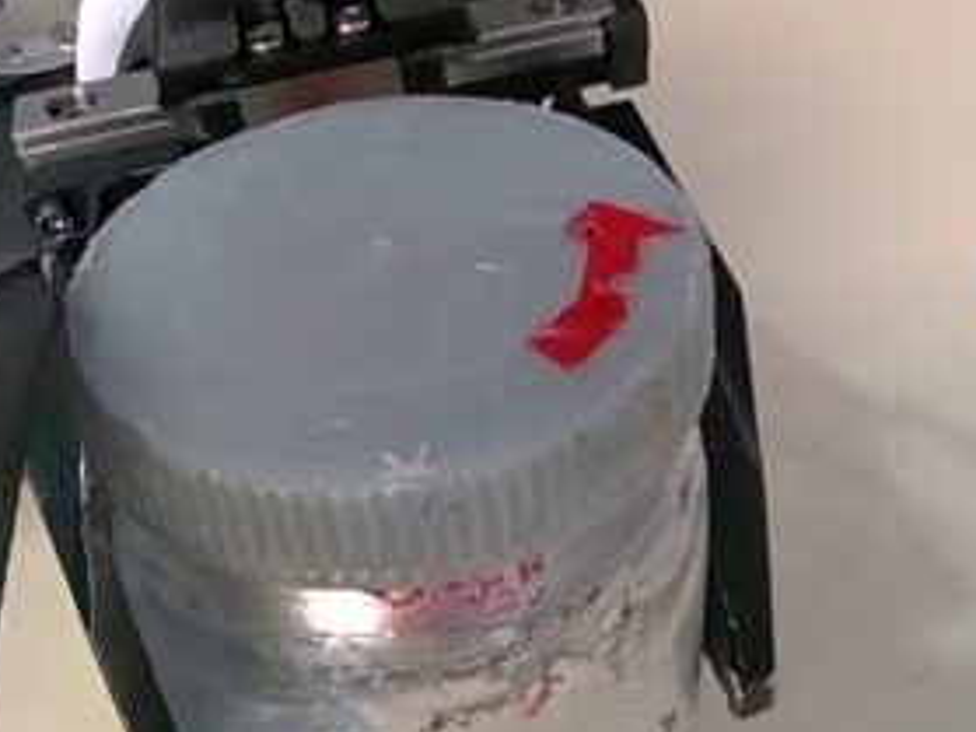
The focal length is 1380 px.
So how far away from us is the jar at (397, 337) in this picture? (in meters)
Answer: I'd estimate 0.093 meters.
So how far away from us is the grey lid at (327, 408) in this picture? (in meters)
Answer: I'd estimate 0.088 meters.
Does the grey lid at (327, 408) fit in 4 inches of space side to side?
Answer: Yes
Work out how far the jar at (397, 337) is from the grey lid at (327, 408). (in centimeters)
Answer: Approximately 0.7 centimeters.
